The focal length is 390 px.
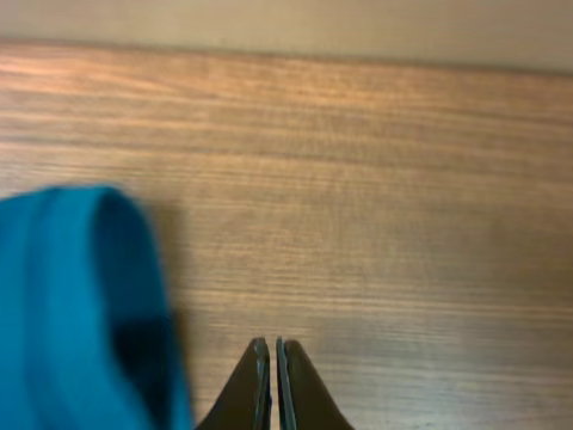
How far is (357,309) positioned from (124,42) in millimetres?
126

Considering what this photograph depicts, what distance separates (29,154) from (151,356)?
78 millimetres

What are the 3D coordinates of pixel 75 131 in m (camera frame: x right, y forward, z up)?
(-0.072, 0.131, 0.028)

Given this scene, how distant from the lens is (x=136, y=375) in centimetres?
11.1

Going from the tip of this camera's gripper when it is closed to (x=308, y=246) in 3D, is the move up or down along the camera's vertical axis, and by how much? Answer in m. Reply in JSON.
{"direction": "up", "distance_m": 0.024}

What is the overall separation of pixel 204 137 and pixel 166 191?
2.4cm

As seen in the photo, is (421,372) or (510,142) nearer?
(421,372)

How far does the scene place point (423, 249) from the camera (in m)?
0.14

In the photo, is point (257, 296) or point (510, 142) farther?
point (510, 142)

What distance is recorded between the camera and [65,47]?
13.8cm

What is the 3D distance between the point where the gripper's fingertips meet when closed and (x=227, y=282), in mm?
38

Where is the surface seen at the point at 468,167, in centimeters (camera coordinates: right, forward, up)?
(7.3, 15.5, 1.9)

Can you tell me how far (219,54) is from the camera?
14.9cm

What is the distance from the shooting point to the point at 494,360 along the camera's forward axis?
134mm

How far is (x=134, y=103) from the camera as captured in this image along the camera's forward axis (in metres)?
0.14

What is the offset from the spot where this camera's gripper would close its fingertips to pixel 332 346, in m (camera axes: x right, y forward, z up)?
(0.016, 0.031, -0.008)

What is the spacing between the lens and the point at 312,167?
0.14 m

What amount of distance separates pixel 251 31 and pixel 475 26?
82mm

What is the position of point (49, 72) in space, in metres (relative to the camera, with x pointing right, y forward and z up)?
(-0.084, 0.135, 0.051)

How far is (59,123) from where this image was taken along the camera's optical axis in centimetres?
13.1

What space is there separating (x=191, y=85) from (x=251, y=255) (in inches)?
2.65

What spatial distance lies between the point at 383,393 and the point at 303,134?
94mm

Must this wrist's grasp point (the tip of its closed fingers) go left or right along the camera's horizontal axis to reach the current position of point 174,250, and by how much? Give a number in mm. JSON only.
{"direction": "left", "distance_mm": 35}

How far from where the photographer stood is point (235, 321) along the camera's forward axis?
123 millimetres

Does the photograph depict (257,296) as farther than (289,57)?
No
